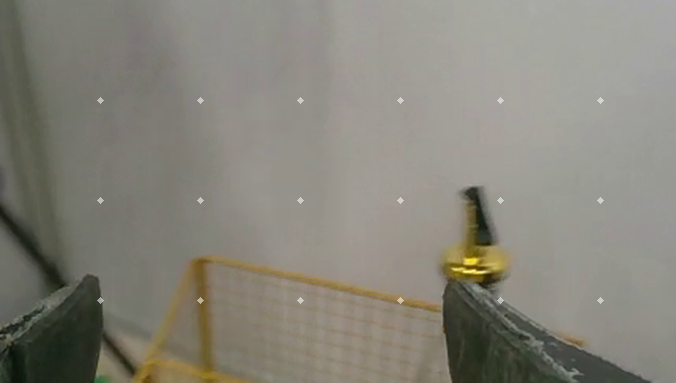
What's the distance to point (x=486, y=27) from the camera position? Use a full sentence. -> Point (x=486, y=27) lies at roughly 47.9 centimetres from the camera.
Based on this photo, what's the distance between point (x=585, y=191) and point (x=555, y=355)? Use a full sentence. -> As the crow flies, point (x=585, y=191) to point (x=555, y=355) is 41.1 centimetres.
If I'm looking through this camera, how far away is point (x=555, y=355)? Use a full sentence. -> From the lens, point (x=555, y=355) is about 10.3 centimetres away.
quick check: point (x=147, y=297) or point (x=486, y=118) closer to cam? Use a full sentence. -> In this photo, of point (x=147, y=297) and point (x=486, y=118), the one closer to the camera is point (x=486, y=118).
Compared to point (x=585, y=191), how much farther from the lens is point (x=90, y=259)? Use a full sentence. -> Taking point (x=585, y=191) as the reference, point (x=90, y=259) is farther away by 31.1 centimetres.
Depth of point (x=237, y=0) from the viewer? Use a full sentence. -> Looking through the camera, point (x=237, y=0) is about 56.5 centimetres away.
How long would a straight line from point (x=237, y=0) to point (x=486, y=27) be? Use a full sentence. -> The vector from point (x=237, y=0) to point (x=486, y=27) has a length of 21.0 centimetres.
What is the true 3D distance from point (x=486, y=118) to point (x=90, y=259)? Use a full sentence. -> Taking depth into account, point (x=486, y=118) and point (x=90, y=259) are 51.9 centimetres apart.
